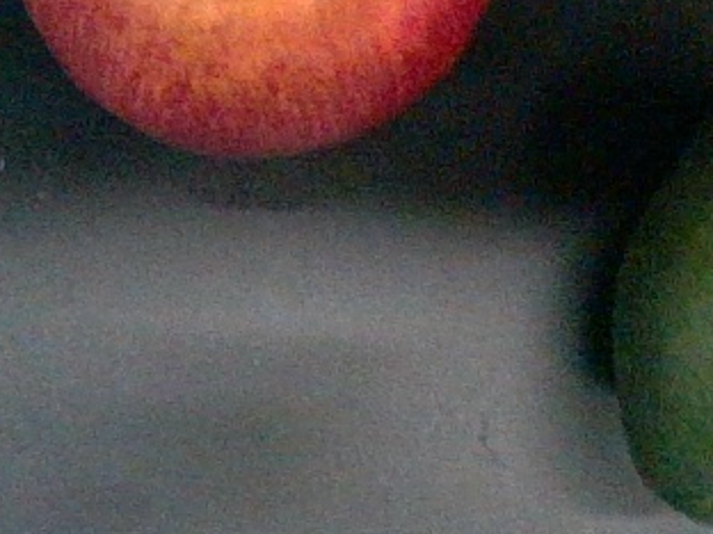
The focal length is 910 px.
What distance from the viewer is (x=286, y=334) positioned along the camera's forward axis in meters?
0.181

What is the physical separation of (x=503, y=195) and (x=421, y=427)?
4.9 cm

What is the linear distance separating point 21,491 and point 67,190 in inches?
2.42

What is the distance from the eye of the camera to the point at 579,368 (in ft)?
0.611

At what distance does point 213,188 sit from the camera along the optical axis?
0.592ft

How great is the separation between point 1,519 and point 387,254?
0.094 meters

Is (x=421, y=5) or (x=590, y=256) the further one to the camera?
(x=590, y=256)

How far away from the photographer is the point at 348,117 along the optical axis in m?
0.132

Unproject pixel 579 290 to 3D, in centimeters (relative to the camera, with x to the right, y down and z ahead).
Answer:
(4.4, 0.5, 18.6)

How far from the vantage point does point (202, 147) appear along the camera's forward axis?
0.137m

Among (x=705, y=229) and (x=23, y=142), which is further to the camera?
(x=23, y=142)

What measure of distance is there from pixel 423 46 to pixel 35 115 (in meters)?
0.088

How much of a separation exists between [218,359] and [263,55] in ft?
0.252

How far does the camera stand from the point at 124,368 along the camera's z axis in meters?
0.178

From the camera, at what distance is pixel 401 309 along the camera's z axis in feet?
0.601

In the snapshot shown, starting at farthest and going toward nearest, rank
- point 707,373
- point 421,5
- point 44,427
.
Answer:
point 44,427 → point 707,373 → point 421,5

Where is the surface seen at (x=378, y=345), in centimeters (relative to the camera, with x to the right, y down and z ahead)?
(0.4, 1.6, 18.3)

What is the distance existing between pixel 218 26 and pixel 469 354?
92 millimetres

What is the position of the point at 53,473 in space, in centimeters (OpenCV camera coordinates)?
(-6.1, 4.2, 17.6)

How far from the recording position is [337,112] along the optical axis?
13.0cm

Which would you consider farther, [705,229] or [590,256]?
[590,256]

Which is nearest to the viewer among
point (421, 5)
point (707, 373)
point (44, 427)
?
point (421, 5)

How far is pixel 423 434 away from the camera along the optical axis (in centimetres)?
18.3
